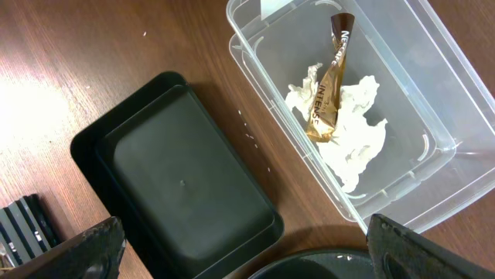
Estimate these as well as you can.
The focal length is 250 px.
Moving the shallow black tray at (172, 182) which way, left or right, would make it more off-centre in the picture? Format: JSON
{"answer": "left"}

To set a sponge in the opposite half of the image from the part of the shallow black tray at (172, 182), should the robot put it in the right or left half? Format: JSON
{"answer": "right"}

